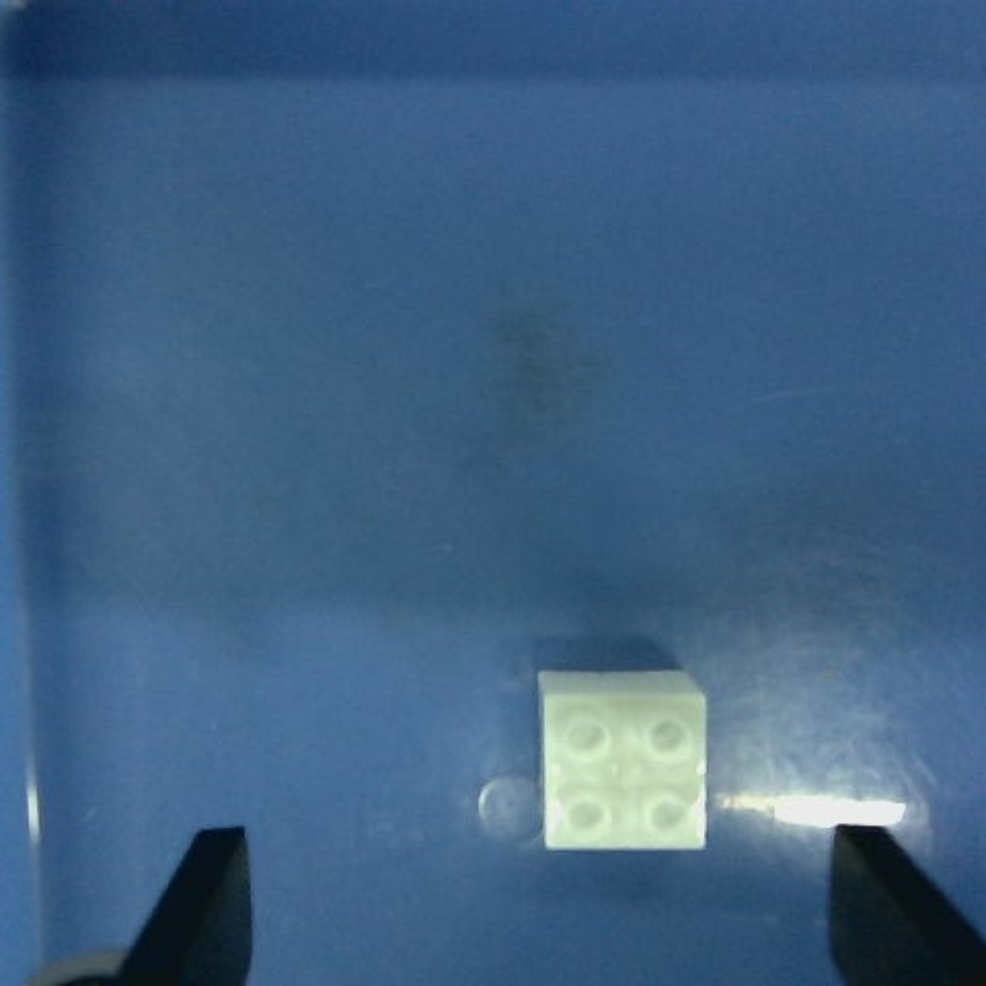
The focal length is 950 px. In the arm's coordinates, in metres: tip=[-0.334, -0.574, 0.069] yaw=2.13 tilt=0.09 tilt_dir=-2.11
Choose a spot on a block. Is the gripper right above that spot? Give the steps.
Block: pixel (621, 730)
Going straight down, the gripper lands at: (536, 742)
Gap right in the image ≈ 0.020 m
Gap up in the image ≈ 0.003 m
Image right, in the arm's axes = (cos(yaw), sin(yaw)) = (cos(2.13), sin(2.13)) = (-0.531, 0.848)
Image up, in the arm's axes = (-sin(yaw), cos(yaw)) = (-0.848, -0.531)
Move = gap right × image right + gap up × image up = 0.020 × (-0.531, 0.848) + 0.003 × (-0.848, -0.531) = (-0.013, 0.015) m
New position = tip + move = (-0.334, -0.574) + (-0.013, 0.015) = (-0.347, -0.559) m
Length of the move = √((-0.013)² + 0.015²) = 0.01985 m
Lined up (within 0.02 m)? 0.01985 < 0.02, so yes
